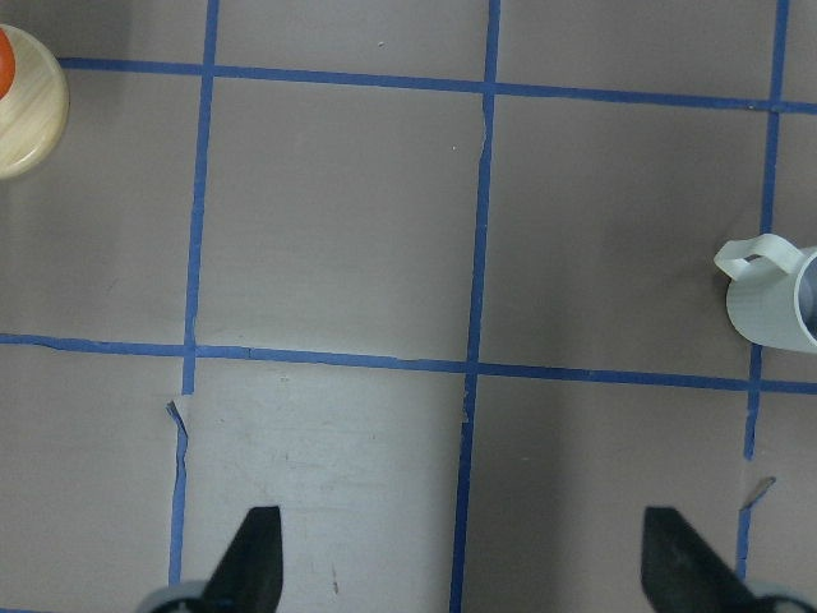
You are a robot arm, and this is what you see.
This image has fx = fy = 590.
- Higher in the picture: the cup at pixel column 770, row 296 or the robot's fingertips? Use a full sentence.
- In the picture, the cup at pixel column 770, row 296 appears higher than the robot's fingertips.
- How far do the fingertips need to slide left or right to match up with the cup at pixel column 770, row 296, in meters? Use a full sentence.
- For the fingers to line up with the cup at pixel column 770, row 296, the hand should shift 0.249m right.
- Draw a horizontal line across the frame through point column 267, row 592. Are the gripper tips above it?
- Yes.
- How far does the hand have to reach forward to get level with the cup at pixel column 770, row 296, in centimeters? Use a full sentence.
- Counting only the direction the gripper points, the cup at pixel column 770, row 296 is ahead of the jaw tips by 27.4cm.
